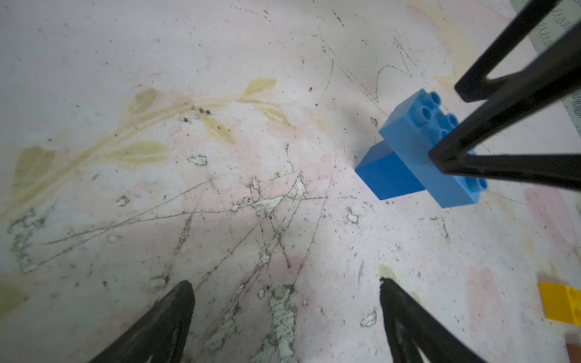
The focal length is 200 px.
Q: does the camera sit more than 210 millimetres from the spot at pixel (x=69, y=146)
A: Nope
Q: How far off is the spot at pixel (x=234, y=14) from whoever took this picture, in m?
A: 0.16 metres
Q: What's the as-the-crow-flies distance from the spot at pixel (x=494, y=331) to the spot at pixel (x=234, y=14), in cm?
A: 33 centimetres
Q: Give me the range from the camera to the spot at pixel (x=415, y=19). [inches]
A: 10 inches
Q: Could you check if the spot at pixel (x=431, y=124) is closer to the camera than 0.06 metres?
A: Nope
